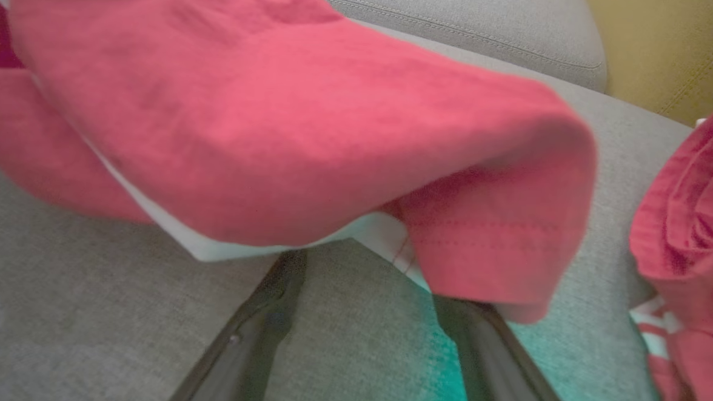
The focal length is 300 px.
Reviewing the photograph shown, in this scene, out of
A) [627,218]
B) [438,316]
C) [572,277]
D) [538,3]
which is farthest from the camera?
[538,3]

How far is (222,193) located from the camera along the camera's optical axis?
62mm

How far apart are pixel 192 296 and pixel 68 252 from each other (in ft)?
0.16

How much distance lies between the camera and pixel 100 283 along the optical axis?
94 millimetres

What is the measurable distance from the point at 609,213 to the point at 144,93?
6.91 inches

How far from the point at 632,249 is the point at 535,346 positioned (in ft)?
0.19

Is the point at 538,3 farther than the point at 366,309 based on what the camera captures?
Yes

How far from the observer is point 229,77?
0.07 meters

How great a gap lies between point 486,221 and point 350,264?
49 millimetres

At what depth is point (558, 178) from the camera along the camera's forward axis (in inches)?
2.42

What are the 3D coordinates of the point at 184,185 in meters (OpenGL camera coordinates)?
(-0.036, 0.003, -0.063)

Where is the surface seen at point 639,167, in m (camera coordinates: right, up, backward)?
(0.157, 0.019, -0.160)

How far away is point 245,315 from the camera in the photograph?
2.82 inches

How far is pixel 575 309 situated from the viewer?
3.91 inches

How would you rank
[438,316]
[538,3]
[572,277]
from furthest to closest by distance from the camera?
[538,3] → [572,277] → [438,316]

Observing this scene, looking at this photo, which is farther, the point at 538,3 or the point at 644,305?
the point at 538,3

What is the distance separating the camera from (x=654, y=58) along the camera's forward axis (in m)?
0.36

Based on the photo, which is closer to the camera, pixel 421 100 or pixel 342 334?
pixel 421 100

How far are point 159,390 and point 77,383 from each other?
0.02 m

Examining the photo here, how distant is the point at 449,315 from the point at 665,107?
0.46 meters

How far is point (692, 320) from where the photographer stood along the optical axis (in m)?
0.08

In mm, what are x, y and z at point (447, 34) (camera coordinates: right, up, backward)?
(123, 224, -418)

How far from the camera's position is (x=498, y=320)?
71 mm
